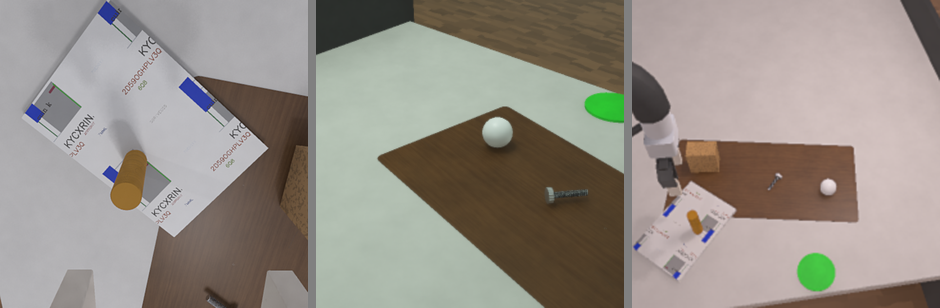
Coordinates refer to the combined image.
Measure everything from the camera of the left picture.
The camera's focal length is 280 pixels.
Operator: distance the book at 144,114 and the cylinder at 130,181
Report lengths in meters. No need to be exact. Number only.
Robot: 0.09
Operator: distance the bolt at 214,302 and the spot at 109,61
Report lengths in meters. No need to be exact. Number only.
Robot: 0.30
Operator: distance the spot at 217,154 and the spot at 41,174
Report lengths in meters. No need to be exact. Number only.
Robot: 0.19
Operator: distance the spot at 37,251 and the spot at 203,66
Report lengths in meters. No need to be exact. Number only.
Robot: 0.29
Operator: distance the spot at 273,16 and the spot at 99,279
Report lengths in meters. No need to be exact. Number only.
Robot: 0.35
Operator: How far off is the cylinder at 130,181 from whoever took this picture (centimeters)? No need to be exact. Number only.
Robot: 21
